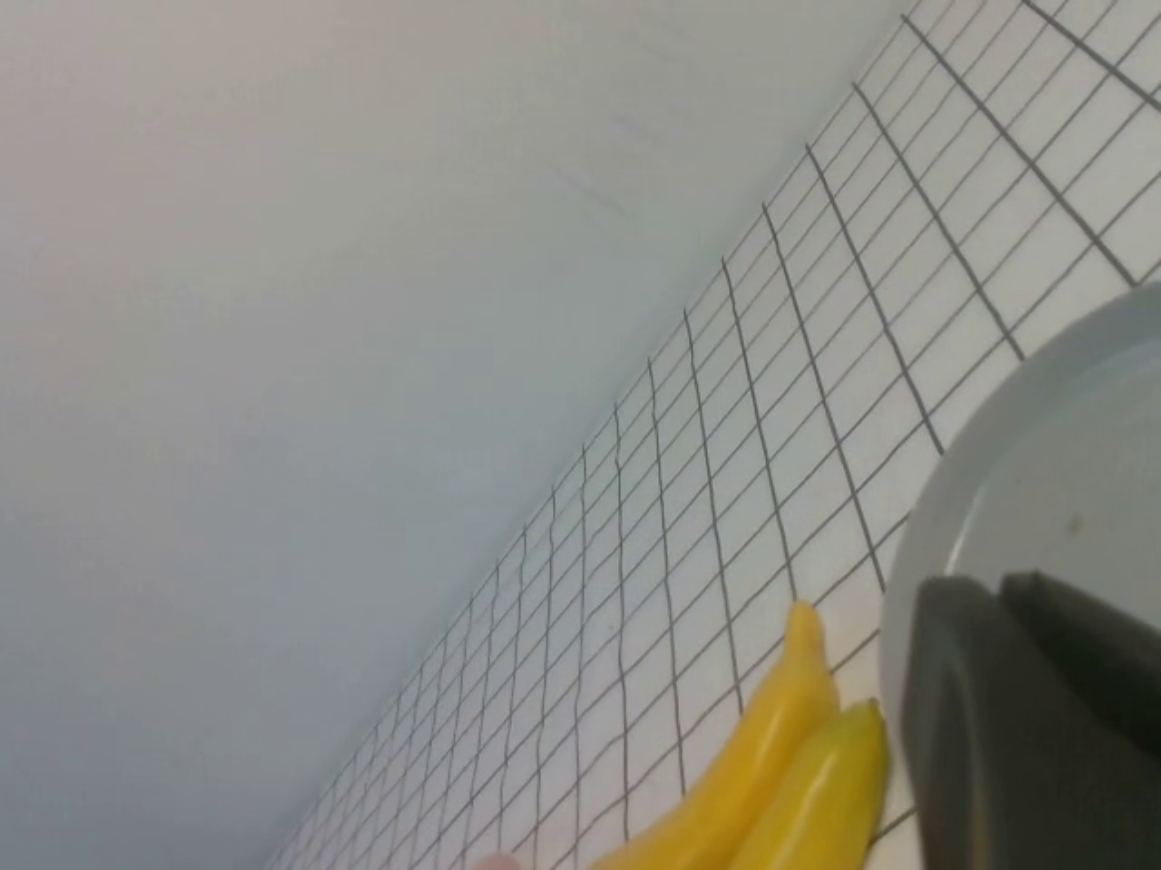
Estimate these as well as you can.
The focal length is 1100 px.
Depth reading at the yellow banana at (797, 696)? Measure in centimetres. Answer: Its depth is about 44.4 centimeters.
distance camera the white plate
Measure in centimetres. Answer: 39.9 centimeters, roughly.
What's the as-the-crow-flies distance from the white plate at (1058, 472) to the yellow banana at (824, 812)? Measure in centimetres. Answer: 14.8 centimeters
